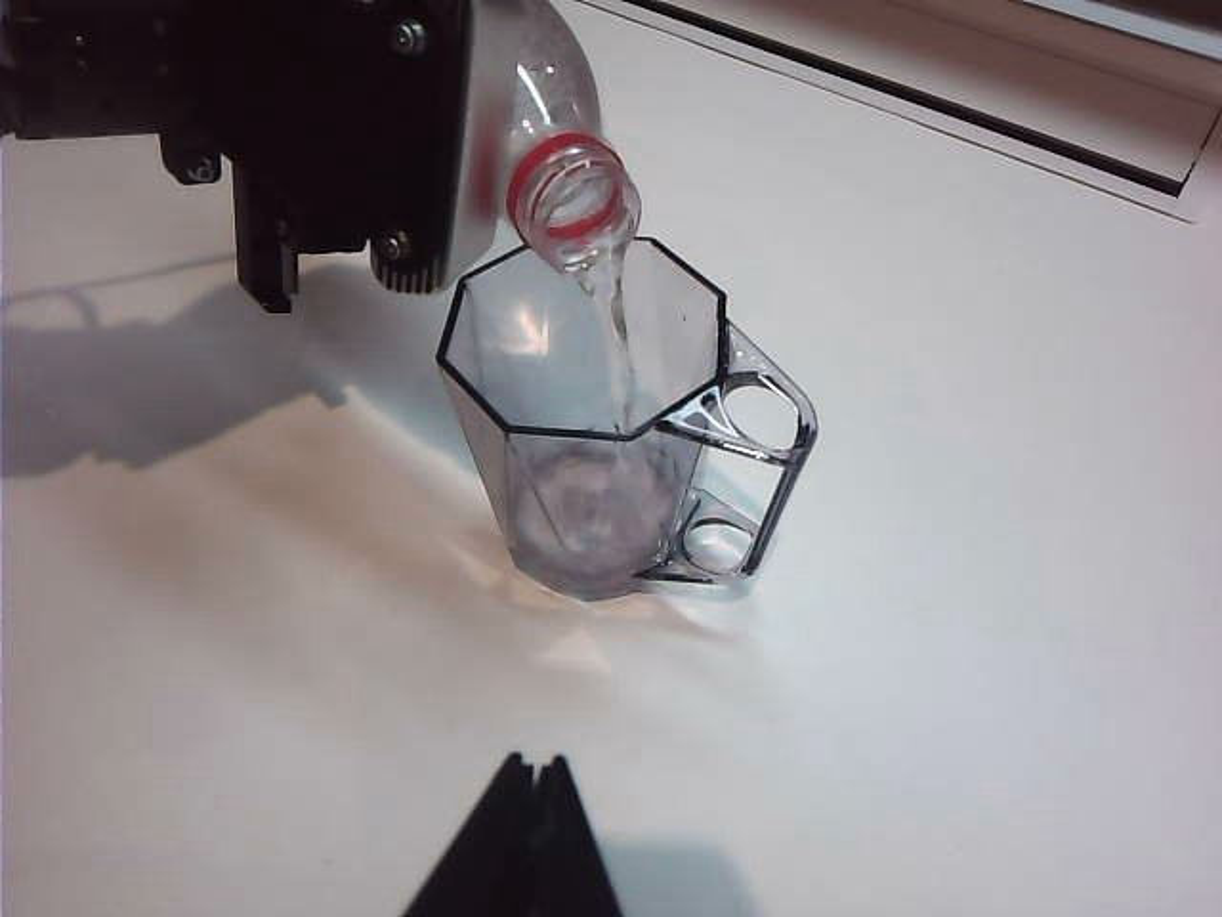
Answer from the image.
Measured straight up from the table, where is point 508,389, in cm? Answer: approx. 5.9cm
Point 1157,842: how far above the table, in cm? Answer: approx. 0.0cm
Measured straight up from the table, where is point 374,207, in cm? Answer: approx. 13.4cm
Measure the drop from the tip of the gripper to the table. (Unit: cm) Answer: approx. 16.9cm
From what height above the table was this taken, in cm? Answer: approx. 26.9cm
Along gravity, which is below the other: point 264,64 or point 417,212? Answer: point 417,212
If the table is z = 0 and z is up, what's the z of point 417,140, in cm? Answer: approx. 15.2cm
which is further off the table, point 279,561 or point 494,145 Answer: point 494,145
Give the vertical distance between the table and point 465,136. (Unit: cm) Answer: approx. 15.3cm
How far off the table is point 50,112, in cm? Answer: approx. 15.0cm
